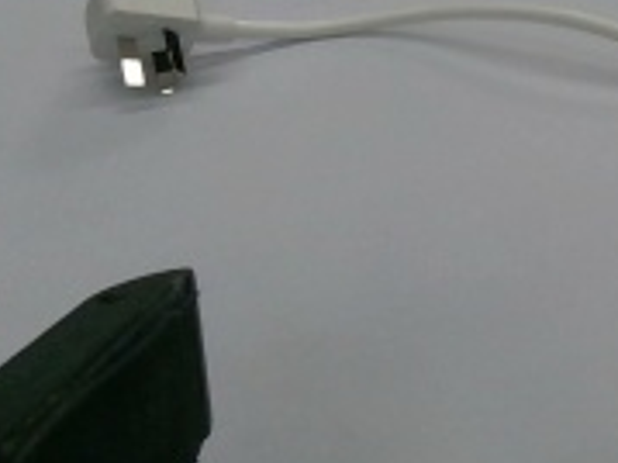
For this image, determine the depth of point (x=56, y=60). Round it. Roughly 13 inches.
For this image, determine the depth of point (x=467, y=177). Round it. Roughly 10 inches.
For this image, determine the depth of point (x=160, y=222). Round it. Roughly 10 inches.
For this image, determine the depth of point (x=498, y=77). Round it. Roughly 12 inches.
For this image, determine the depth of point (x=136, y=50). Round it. Roughly 12 inches.
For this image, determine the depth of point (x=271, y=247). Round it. Roughly 9 inches.
